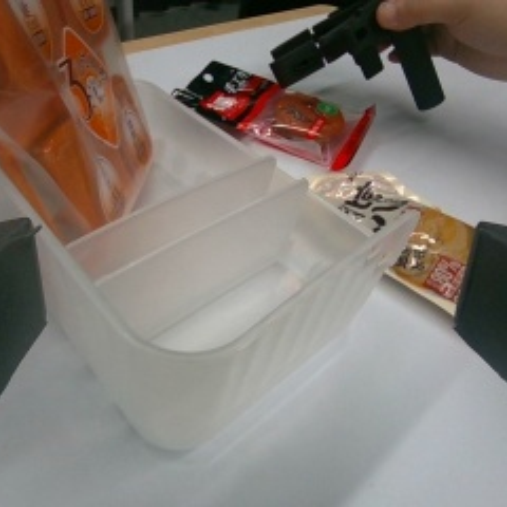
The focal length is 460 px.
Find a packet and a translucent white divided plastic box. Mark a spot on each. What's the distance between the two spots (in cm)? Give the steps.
Packet: pixel (292, 121), depth ≈ 36.2 cm
Translucent white divided plastic box: pixel (208, 290), depth ≈ 23.9 cm
Difference in the image plane ≈ 13.9 cm
Depth difference = 36.2 - 23.9 = 12.3 cm
Distance = sqrt(difference in the image plane^2 + depth difference^2) = sqrt(13.9^2 + 12.3^2) = 18.6 cm
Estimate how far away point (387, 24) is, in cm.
33.9
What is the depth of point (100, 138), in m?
0.227
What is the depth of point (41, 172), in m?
0.182
